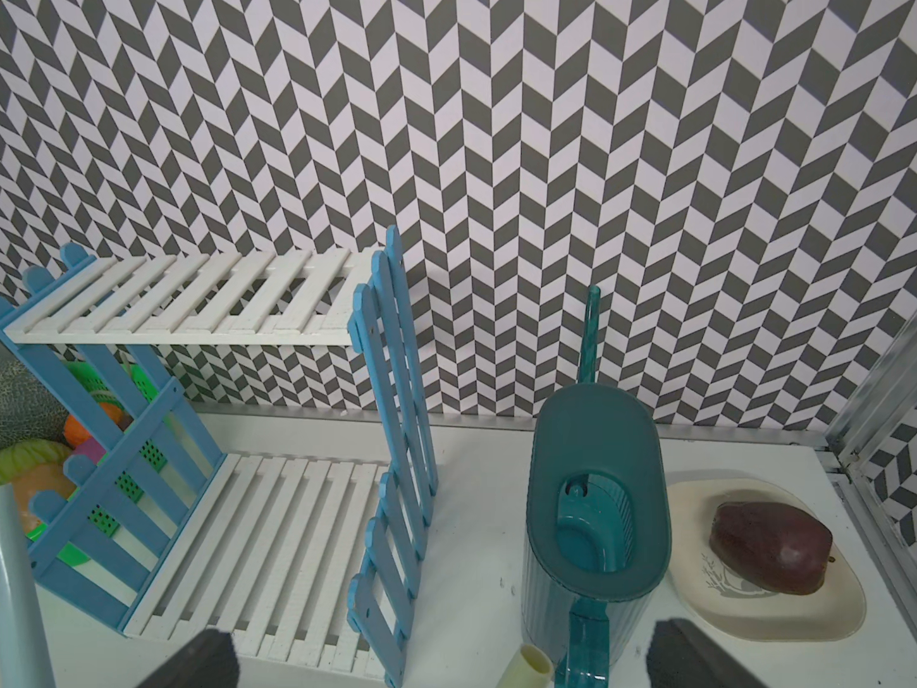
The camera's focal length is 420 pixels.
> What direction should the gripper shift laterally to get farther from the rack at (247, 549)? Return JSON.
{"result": "right"}
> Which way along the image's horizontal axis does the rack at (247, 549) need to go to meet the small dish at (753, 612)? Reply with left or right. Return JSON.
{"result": "right"}
